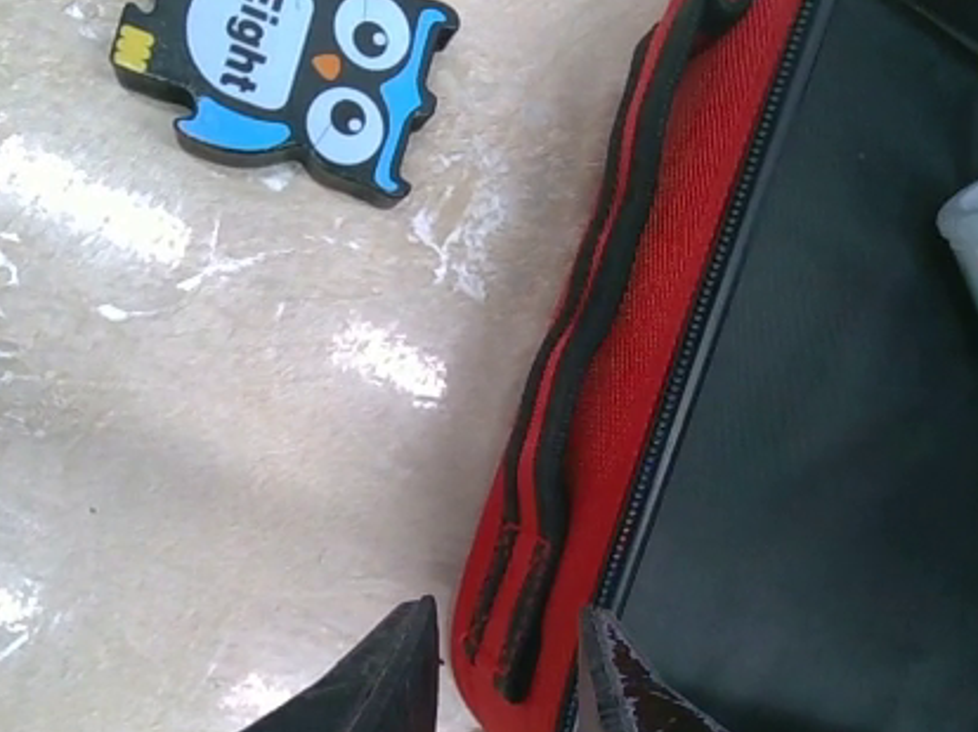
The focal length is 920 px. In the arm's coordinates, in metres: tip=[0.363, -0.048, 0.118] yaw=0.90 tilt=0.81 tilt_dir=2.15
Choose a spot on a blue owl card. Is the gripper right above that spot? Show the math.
Blue owl card: pixel (287, 55)
Spot straight below the gripper: (395, 528)
Offset right in the image ≈ -0.028 m
Offset up in the image ≈ 0.112 m
Image right, in the arm's axes = (cos(yaw), sin(yaw)) = (cos(0.90), sin(0.90)) = (0.622, 0.783)
Image up, in the arm's axes = (-sin(yaw), cos(yaw)) = (-0.783, 0.622)
Move = offset right × image right + offset up × image up = -0.028 × (0.622, 0.783) + 0.112 × (-0.783, 0.622) = (-0.105, 0.048) m
Target = tip + move = (0.363, -0.048) + (-0.105, 0.048) = (0.258, 0.000) m
Length of the move = √((-0.105)² + 0.048²) = 0.115 m
Lined up (within 0.02 m)? 0.115 ≥ 0.02, so no
